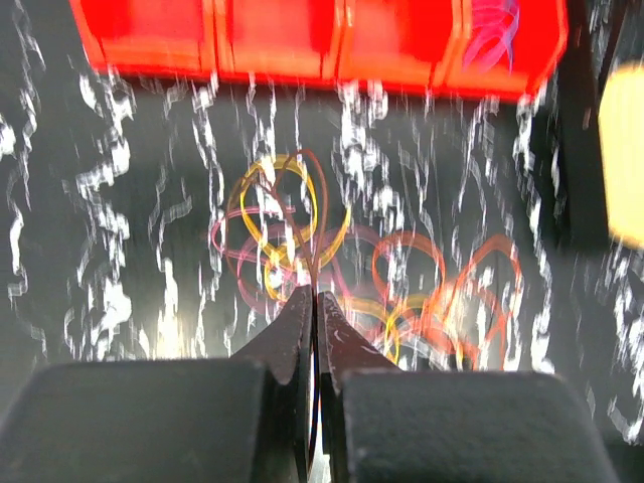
[request] Pick the nearer of the spot at x=528, y=232 and the spot at x=397, y=377.
[reply] spot at x=397, y=377
[request] Looking at this photo, what's the depth of the spot at x=113, y=119 (mm)? Leave out the unit.
[reply] 401
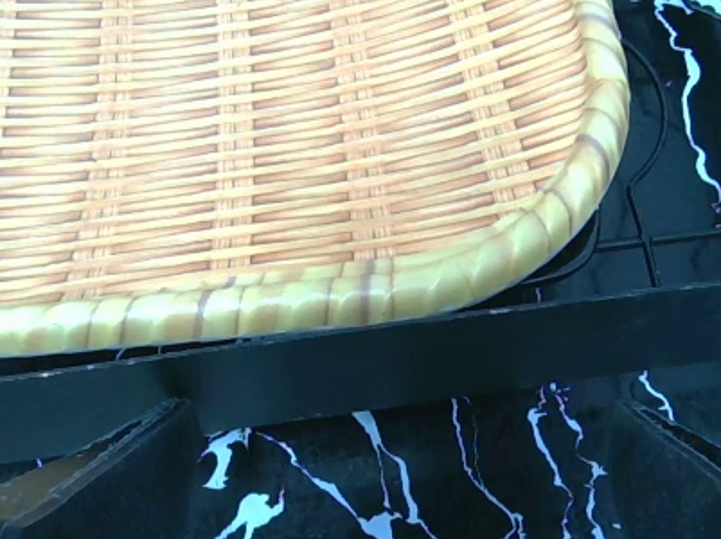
[request] Pick the nearer of the spot at x=340, y=270 and the spot at x=254, y=482.
[reply] spot at x=340, y=270
[request] Looking at this photo, what's the depth of the spot at x=560, y=61 (mm)? Leave out the unit.
[reply] 167
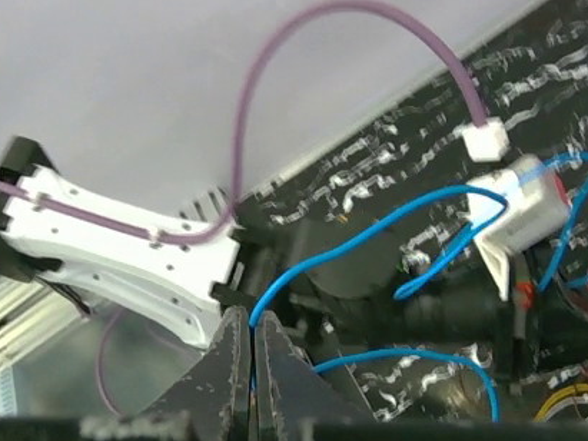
[request] Pick the nearer of the spot at x=319, y=274 and the spot at x=511, y=126.
[reply] spot at x=319, y=274
[request] Looking at this photo, what's the depth of the spot at x=43, y=22 (mm)? Leave out the unit.
[reply] 639
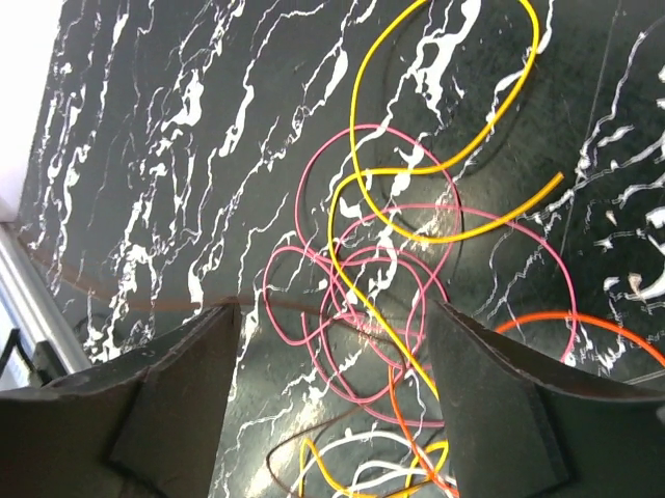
[request] Pick the nearer of the spot at x=426, y=412 and the spot at x=54, y=313.
[reply] spot at x=426, y=412
[request] Looking at this photo, what's the depth of the spot at x=228, y=110 (mm)? Leave out the unit.
[reply] 281
